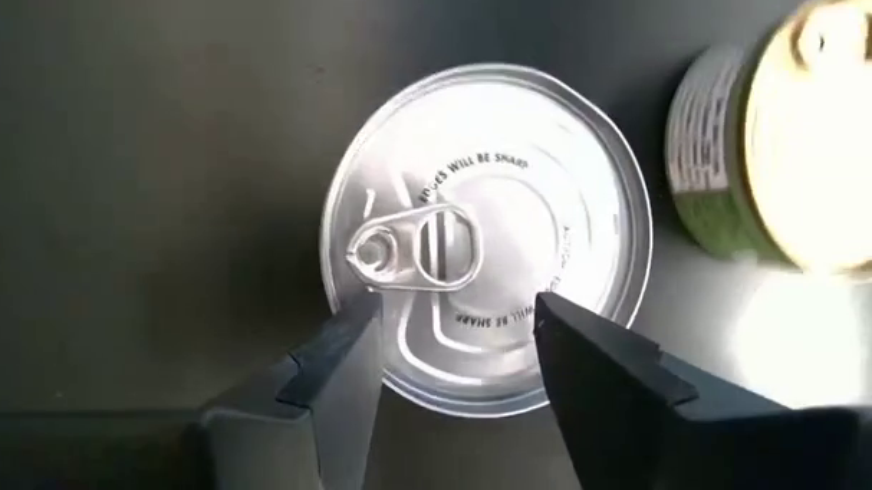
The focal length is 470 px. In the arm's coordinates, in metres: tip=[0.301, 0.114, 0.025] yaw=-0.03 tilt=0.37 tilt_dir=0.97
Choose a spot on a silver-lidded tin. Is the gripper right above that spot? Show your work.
Silver-lidded tin: at (487, 240)
Going straight down, the gripper lands at: (464, 309)
Error right in the image ≈ 0.005 m
Error up in the image ≈ 0.016 m
Image right, in the arm's axes = (cos(yaw), sin(yaw)) = (cos(-0.03), sin(-0.03)) = (1.000, -0.030)
Image up, in the arm's axes = (-sin(yaw), cos(yaw)) = (0.030, 1.000)
Move = error right × image right + error up × image up = 0.005 × (1.000, -0.030) + 0.016 × (0.030, 1.000) = (0.005, 0.016) m
New position = tip + move = (0.301, 0.114) + (0.005, 0.016) = (0.306, 0.130) m
Length of the move = √(0.005² + 0.016²) = 0.017 m
Lined up (within 0.02 m)? 0.017 < 0.02, so yes
